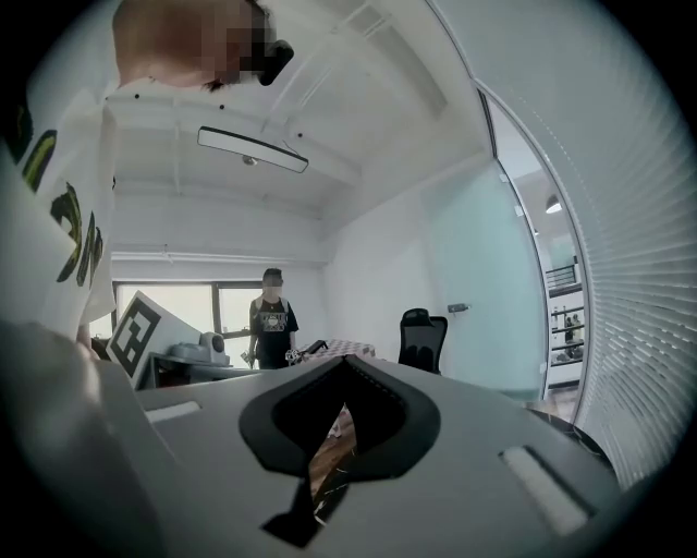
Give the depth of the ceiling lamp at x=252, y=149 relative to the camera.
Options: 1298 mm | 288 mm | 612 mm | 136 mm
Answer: 1298 mm
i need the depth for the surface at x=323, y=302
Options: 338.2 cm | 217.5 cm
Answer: 338.2 cm
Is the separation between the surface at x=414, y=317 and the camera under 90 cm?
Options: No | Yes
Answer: No
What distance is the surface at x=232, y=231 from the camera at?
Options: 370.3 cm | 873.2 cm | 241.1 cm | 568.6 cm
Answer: 241.1 cm
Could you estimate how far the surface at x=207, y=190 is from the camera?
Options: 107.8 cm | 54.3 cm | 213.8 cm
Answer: 213.8 cm
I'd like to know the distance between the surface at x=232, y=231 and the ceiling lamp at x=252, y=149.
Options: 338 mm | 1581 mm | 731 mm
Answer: 1581 mm
